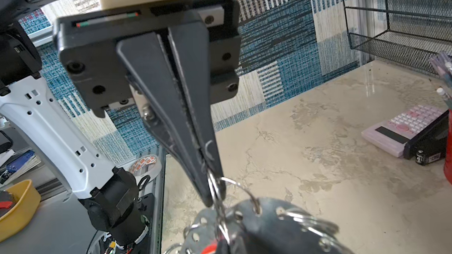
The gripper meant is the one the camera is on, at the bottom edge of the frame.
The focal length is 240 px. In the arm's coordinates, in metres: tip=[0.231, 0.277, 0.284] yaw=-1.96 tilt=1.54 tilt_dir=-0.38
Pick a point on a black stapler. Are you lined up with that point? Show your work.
Black stapler: pixel (429, 146)
Where the gripper would land if it went straight down: below the picture
Gap right in the picture ≈ 0.269 m
Gap up in the picture ≈ 0.264 m
Picture right, in the arm's axes = (cos(yaw), sin(yaw)) = (cos(-1.96), sin(-1.96)) = (-0.379, -0.925)
Picture up, in the arm's axes = (-sin(yaw), cos(yaw)) = (0.925, -0.379)
Move = gap right * picture right + gap up * picture up = 0.269 * (-0.379, -0.925) + 0.264 * (0.925, -0.379) = (0.142, -0.349) m
New position = tip + move = (0.231, 0.277) + (0.142, -0.349) = (0.373, -0.072) m
Distance to move = sqrt(0.142^2 + (-0.349)^2) = 0.377 m
Lined up (within 0.02 m)? 0.377 >= 0.02, so no
